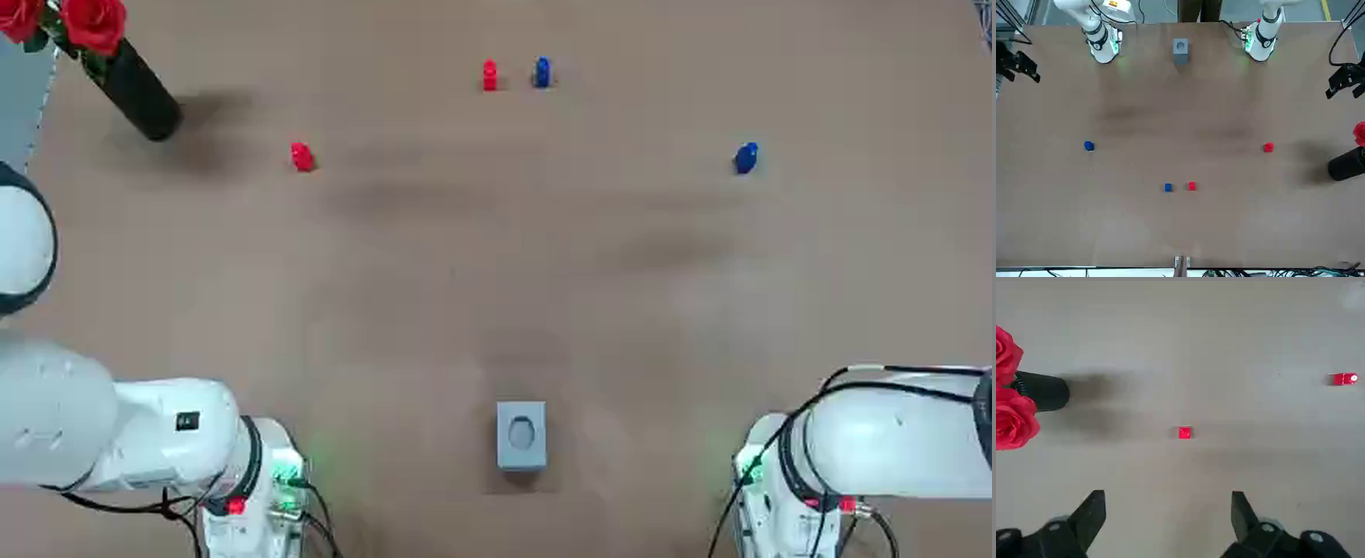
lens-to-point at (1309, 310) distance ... 62.9 centimetres
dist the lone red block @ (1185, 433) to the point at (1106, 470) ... 26.1 centimetres
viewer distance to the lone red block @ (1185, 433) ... 63.1 centimetres
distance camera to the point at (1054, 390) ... 55.7 centimetres
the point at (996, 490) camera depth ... 66.2 centimetres
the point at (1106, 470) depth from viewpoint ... 66.1 centimetres
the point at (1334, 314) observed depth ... 63.1 centimetres
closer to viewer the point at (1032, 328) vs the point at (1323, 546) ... the point at (1323, 546)
